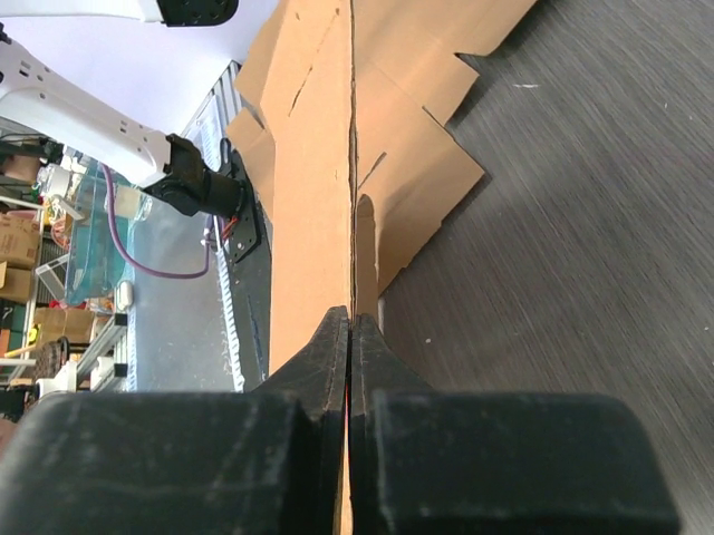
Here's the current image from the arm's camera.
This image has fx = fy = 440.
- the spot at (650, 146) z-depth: 30 cm.
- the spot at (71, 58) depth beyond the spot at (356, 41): 20 cm.
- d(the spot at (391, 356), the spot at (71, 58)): 90 cm.
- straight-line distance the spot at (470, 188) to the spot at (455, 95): 10 cm.
